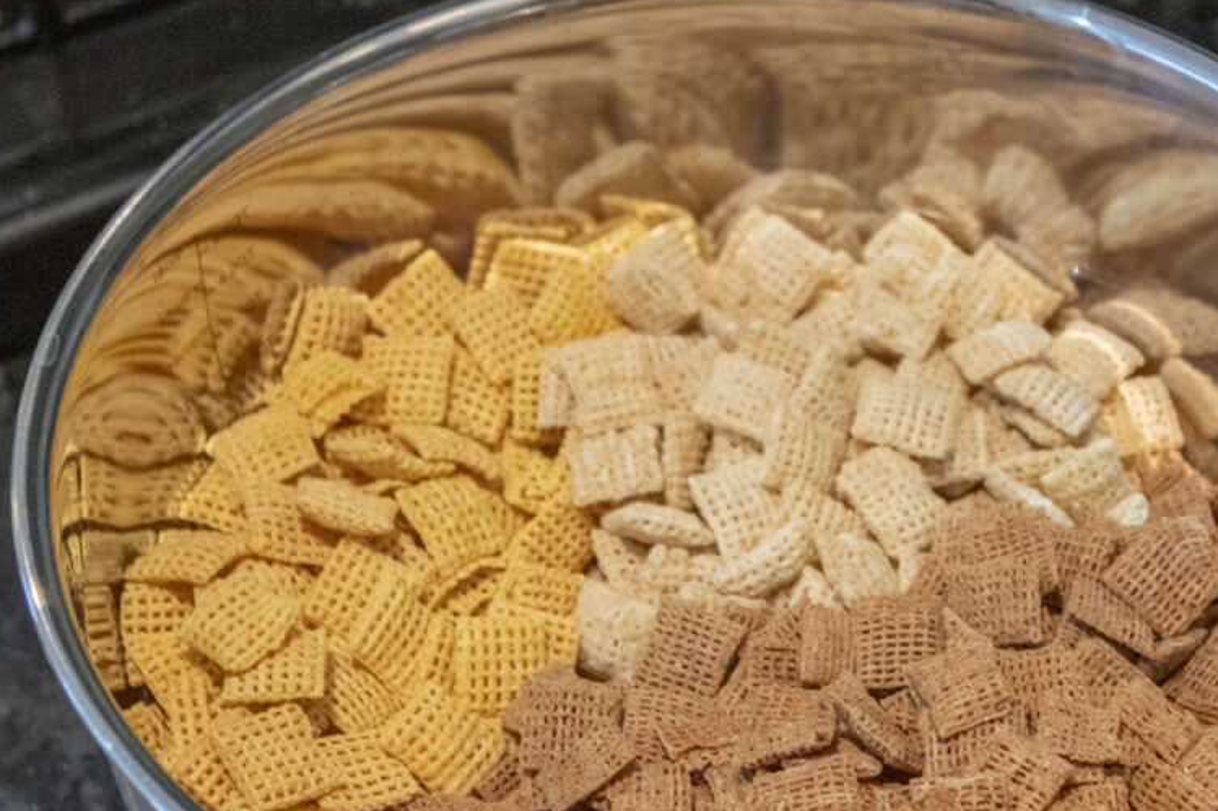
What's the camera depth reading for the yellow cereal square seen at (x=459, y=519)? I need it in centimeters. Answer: Roughly 46.7 cm from the viewpoint.
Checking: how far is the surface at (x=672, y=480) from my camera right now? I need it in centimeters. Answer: About 47.4 cm from the camera.
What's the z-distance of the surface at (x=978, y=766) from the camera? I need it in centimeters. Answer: About 40.7 cm from the camera.
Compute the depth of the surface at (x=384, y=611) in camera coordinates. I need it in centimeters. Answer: About 44.8 cm from the camera.
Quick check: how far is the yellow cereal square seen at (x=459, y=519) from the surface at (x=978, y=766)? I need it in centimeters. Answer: roughly 11.4 cm
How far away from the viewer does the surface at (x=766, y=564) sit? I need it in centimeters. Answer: About 45.7 cm.
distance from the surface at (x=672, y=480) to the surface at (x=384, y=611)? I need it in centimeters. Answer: It's about 6.0 cm.
